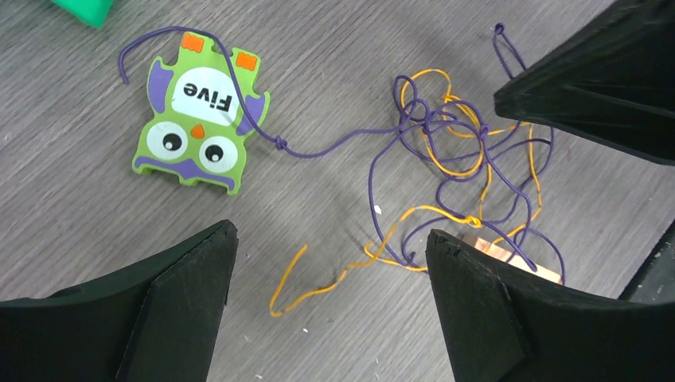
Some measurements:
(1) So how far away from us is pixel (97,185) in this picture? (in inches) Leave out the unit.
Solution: 6.5
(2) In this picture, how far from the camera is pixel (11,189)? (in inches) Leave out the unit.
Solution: 6.1
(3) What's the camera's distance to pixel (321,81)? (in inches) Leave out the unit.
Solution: 7.6
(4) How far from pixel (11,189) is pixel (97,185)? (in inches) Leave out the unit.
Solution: 1.3
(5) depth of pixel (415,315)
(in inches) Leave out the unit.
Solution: 8.4
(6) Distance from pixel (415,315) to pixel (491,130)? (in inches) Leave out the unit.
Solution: 5.1
